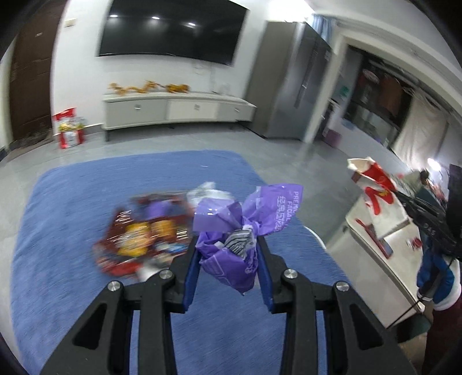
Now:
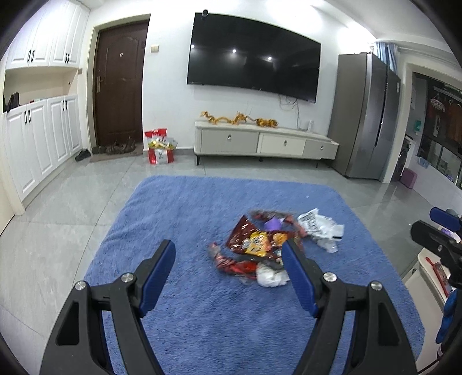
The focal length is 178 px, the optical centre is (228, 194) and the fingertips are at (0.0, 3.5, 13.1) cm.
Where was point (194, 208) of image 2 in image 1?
[82, 201]
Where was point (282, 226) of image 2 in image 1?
[166, 210]
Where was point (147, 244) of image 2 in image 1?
[43, 255]
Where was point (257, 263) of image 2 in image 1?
[142, 262]
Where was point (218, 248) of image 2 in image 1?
[102, 247]
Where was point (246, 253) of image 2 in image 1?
[120, 254]
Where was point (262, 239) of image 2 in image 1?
[141, 232]
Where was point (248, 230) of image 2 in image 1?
[123, 223]
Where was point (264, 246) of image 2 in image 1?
[143, 241]
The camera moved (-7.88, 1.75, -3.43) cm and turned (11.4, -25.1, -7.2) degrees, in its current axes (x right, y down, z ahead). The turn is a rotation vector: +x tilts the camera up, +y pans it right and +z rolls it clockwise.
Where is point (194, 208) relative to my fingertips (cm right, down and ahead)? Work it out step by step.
Same point in image 1: (82, 201)
Lens distortion: too large to triangulate
Estimated depth ≈ 38.5 cm
Right of the camera ≈ -7.5 cm
Down from the camera ≈ 3.1 cm
From the fingertips = (right, down, depth) - fingertips = (-7.5, 3.1, 38.5) - (0.0, 3.5, 13.1) = (-7.5, -0.4, 25.4) cm
Between the fingers? no
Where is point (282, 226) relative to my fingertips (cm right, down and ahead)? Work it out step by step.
Same point in image 1: (166, 210)
Lens distortion: too large to triangulate
Estimated depth ≈ 32.0 cm
Right of the camera ≈ 10.2 cm
Down from the camera ≈ 6.0 cm
From the fingertips = (right, down, depth) - fingertips = (10.2, 6.0, 32.0) - (0.0, 3.5, 13.1) = (10.2, 2.5, 18.9) cm
Between the fingers? no
